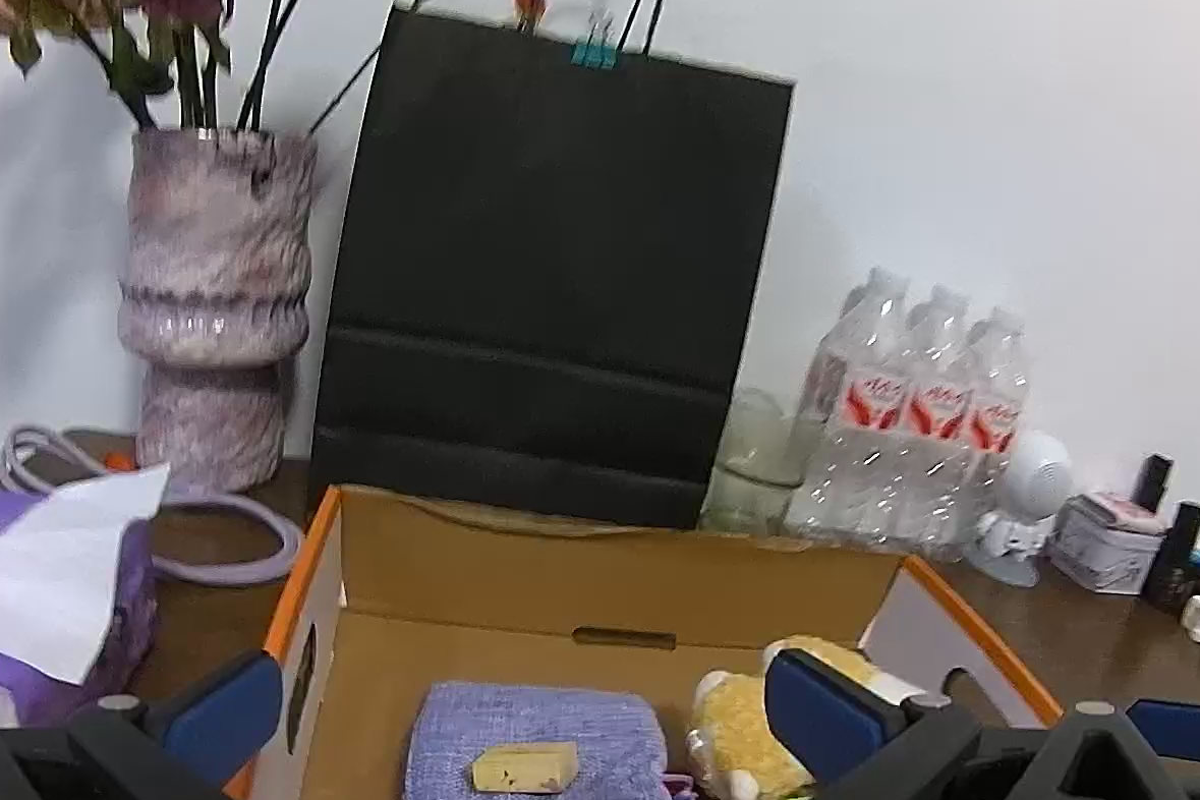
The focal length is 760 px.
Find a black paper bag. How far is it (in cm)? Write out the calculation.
Pixel: (555, 233)
Endpoints: (340, 247), (746, 322)
Size in the image = sqrt((746 - 340)**2 + (322 - 247)**2) = 413 px
True size ~ 24.6 cm
Depth = focal length * true size / size in the image = 760 * 24.6 / 413 = 45.3 cm
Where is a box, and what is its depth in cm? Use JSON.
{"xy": [402, 595], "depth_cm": 38.6}
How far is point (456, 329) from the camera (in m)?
0.446
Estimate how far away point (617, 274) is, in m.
0.438
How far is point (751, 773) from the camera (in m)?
0.267
